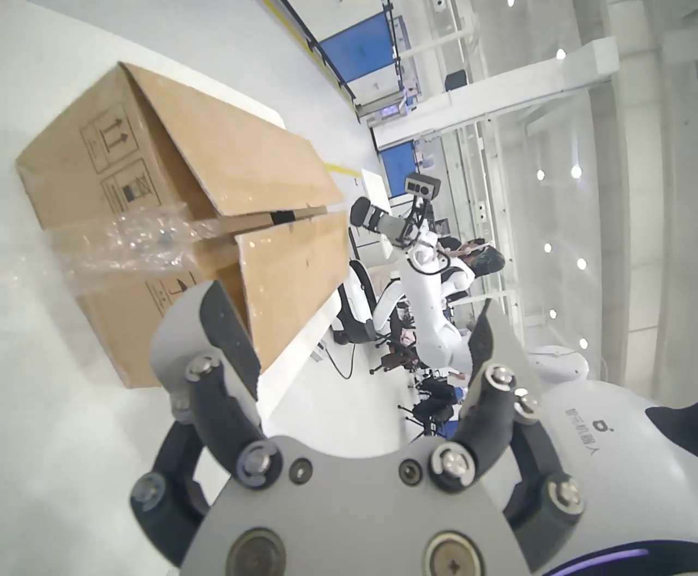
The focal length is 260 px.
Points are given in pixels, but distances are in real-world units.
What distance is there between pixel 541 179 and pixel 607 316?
3694 mm

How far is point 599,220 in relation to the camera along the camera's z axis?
569.8 cm

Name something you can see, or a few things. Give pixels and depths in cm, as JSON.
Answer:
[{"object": "box", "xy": [126, 234], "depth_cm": 17.5}]

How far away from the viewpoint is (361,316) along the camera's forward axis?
2.099m

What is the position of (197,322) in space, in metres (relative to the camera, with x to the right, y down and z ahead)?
(-0.050, 0.011, 0.080)

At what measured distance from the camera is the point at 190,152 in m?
0.170

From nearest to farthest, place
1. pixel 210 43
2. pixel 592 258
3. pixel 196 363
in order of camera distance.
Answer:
pixel 196 363
pixel 210 43
pixel 592 258

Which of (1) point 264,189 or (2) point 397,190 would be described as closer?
(1) point 264,189

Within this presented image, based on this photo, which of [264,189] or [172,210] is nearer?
[172,210]

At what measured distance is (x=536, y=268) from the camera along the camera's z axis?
647.9 centimetres

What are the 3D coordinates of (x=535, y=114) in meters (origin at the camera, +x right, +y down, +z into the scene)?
(3.960, -3.853, 5.499)

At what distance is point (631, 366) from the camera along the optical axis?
5747 mm

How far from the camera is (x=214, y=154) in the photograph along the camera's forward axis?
0.192m

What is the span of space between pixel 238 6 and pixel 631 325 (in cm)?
865.0

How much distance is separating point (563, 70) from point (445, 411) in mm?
6583

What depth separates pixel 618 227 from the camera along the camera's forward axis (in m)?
5.336

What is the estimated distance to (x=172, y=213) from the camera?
17.2 cm

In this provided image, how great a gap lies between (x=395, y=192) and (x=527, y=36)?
408.5 centimetres
